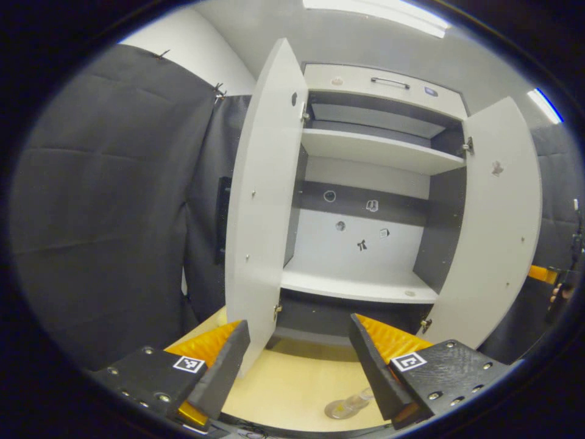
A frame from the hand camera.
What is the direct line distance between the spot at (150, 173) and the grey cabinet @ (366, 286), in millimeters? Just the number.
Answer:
1000
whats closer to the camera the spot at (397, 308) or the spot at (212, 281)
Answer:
spot at (397, 308)
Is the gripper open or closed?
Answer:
The gripper is open, with a wide gap between its fingers.
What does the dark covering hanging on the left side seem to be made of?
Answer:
Black fabric
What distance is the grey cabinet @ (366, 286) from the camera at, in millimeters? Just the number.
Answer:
524
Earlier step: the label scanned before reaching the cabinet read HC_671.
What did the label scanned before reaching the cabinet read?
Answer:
The scanned label read HC_671.
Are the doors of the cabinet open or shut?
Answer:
Both of the cabinet's doors are open.
